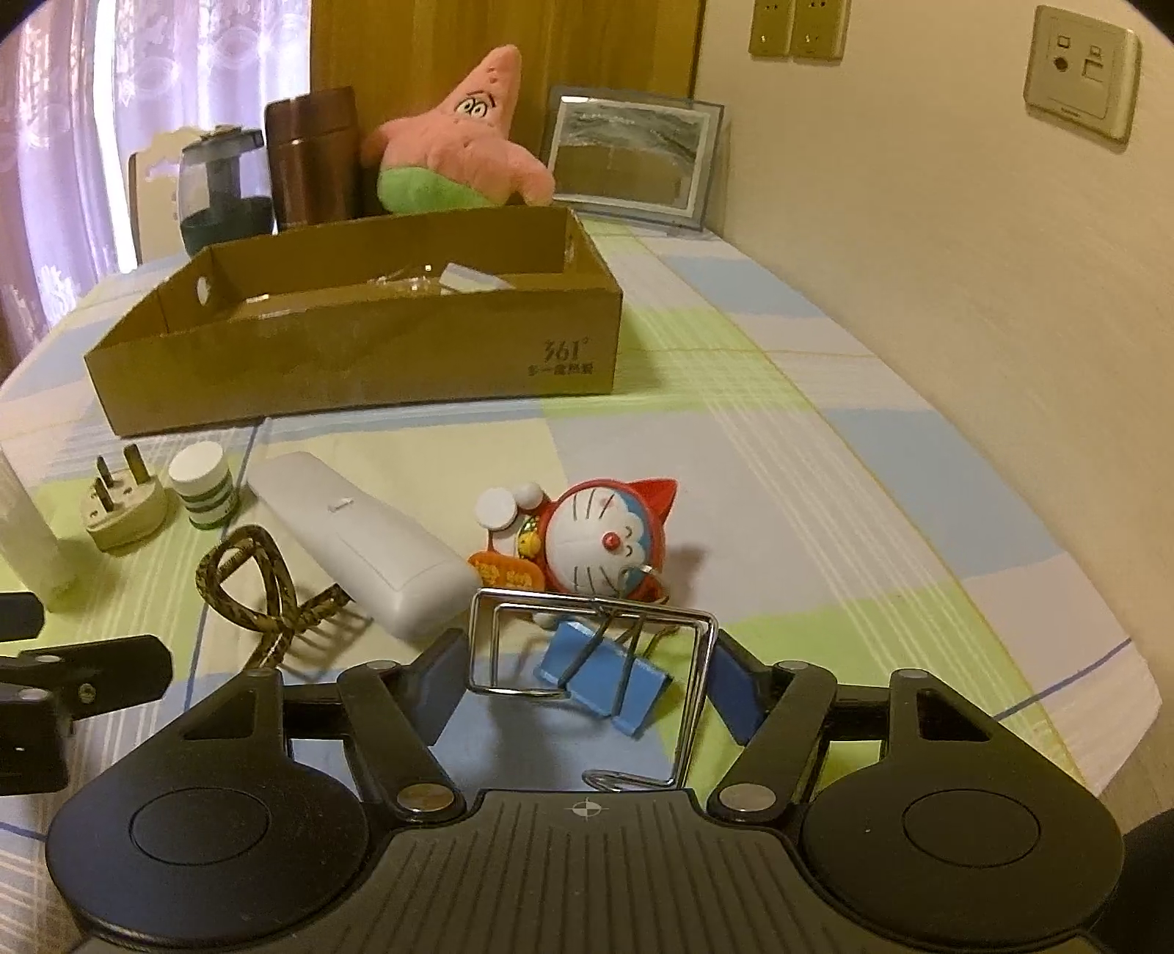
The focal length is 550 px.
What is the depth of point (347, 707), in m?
0.078
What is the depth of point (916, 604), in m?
0.214
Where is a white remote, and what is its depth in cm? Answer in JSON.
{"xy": [389, 564], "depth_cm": 17.4}
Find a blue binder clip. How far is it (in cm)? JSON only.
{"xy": [617, 684], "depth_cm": 16.2}
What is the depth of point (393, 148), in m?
0.490
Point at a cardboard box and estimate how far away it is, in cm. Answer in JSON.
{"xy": [303, 319], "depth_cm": 24.5}
